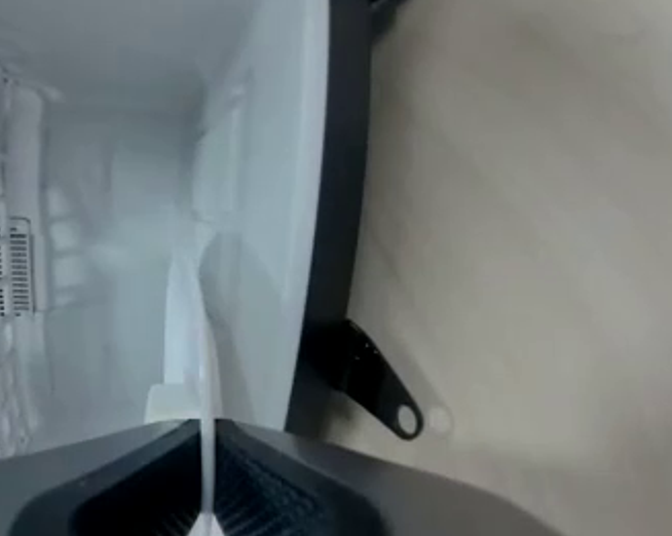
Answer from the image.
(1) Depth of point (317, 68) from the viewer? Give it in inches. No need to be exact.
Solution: 4 inches
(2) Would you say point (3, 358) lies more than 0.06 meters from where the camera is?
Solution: Yes
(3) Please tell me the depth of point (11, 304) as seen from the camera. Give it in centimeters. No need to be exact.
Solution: 17 centimeters
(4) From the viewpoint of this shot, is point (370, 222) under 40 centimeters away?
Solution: Yes
